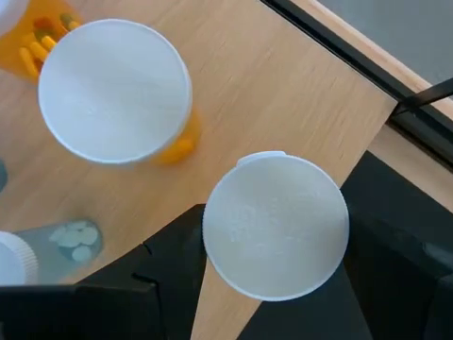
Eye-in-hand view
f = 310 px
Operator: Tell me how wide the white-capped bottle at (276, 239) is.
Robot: Roughly 4.5 centimetres.
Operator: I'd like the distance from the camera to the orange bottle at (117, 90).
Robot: Roughly 9.1 centimetres.
